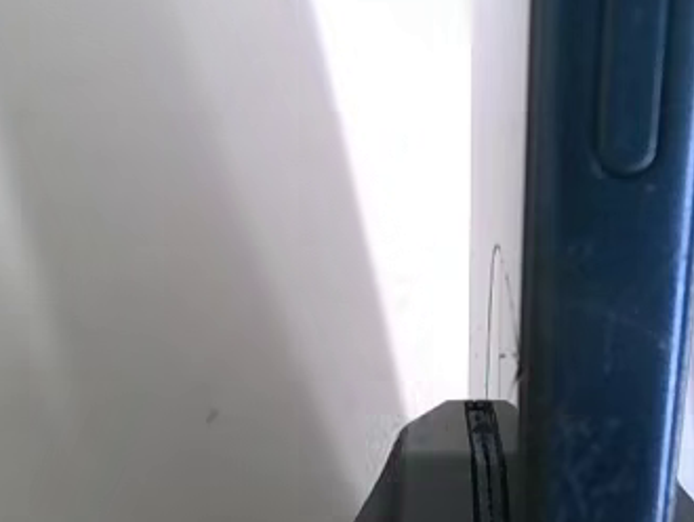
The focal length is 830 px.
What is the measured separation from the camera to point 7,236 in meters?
0.107

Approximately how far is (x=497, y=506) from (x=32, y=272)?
6.9 cm

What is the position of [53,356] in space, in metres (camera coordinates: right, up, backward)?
(-0.037, -0.012, -0.108)

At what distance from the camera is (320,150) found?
18.2cm

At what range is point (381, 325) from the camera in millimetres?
188

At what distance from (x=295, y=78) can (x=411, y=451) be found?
119mm

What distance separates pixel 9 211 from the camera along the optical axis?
10.9cm

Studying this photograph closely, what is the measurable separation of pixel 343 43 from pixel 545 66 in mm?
150

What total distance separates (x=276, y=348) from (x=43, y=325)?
0.048 m

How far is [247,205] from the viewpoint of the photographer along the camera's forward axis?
0.153m

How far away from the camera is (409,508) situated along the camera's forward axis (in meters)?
0.068

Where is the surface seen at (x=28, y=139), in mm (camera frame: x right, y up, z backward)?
(-41, 15, -114)

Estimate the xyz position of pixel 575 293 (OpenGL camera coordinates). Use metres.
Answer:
(0.015, -0.002, -0.055)

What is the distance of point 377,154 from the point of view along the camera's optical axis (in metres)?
0.203

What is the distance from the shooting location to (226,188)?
149 millimetres

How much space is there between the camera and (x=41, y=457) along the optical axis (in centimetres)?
10.2
